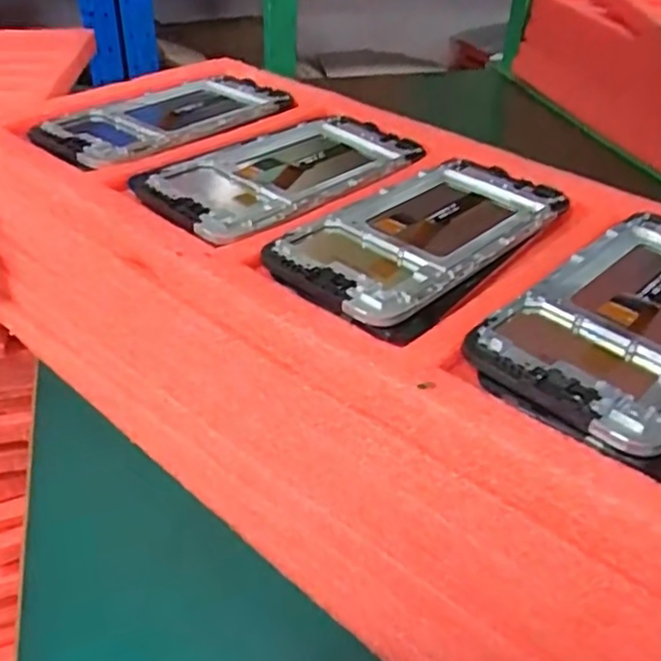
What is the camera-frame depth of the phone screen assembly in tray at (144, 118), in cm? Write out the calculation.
Edges: (47, 151), (278, 90)
Real size across the view ≈ 15.1 cm
Size in the image = √((278 - 47)² + (151 - 90)²) = 239 px
Focal length ≈ 670 px
Depth = focal length × real size / size in the image = 670 × 15.1 / 239 = 42.3 cm
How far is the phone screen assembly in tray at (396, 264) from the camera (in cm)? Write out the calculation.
Edges: (314, 302), (560, 192)
Real size across the view ≈ 12.7 cm
Size in the image = √((560 - 314)² + (302 - 192)²) = 269 px
Depth = focal length × real size / size in the image = 670 × 12.7 / 269 = 31.6 cm
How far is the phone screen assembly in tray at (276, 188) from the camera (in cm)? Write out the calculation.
Edges: (165, 216), (409, 139)
Real size across the view ≈ 13.8 cm
Size in the image = √((409 - 165)² + (216 - 139)²) = 256 px
Depth = focal length × real size / size in the image = 670 × 13.8 / 256 = 36.1 cm
